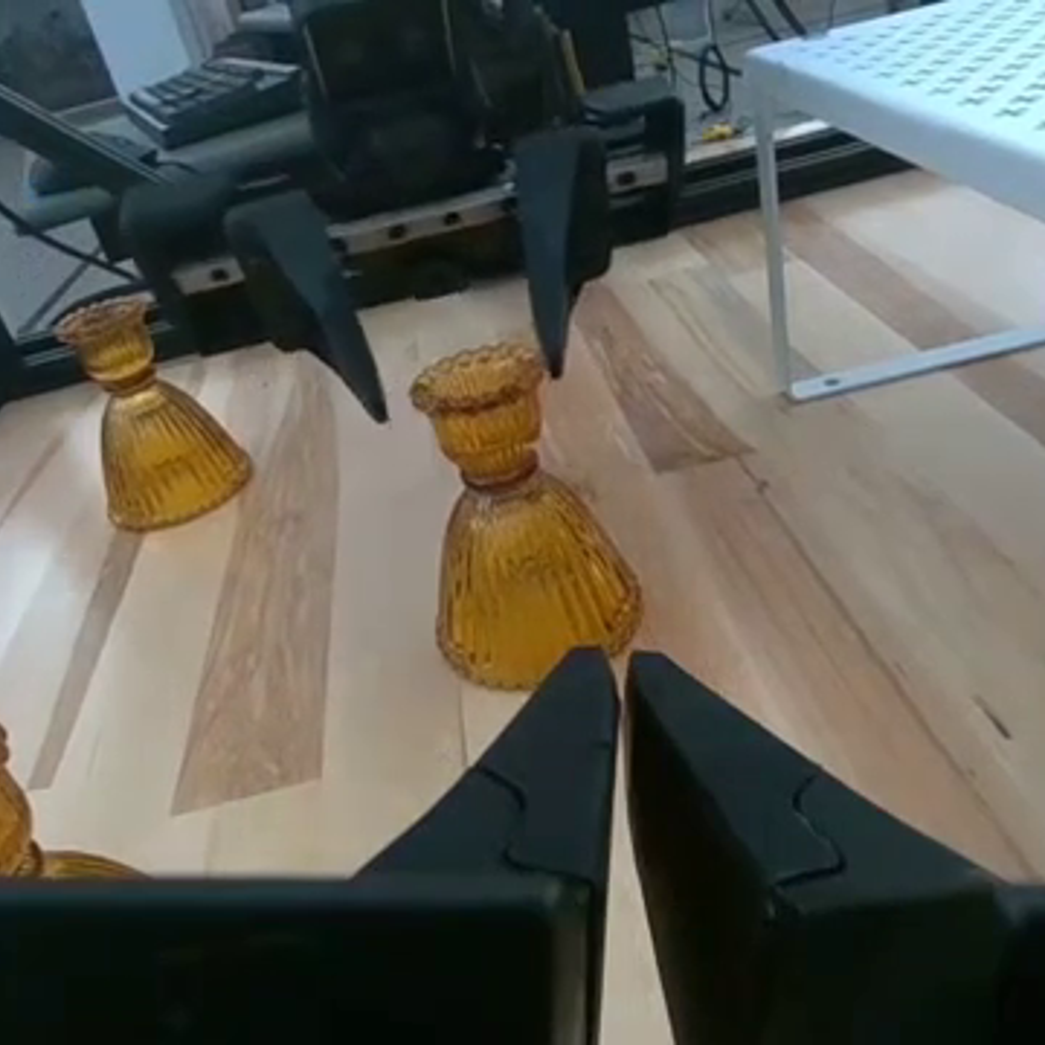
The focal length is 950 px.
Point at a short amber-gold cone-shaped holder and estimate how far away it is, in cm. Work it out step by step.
Position in the image: (175, 462)
Edges: (126, 300), (188, 518)
Size in pixels = sqrt((188 - 126)^2 + (518 - 300)^2) = 227 px
True size: about 9.8 cm
Distance from the camera = focal length * true size / size in pixels = 950 * 9.8 / 227 = 41.0 cm
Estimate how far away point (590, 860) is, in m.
0.062
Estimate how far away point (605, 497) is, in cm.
36.6
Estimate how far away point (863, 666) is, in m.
0.267
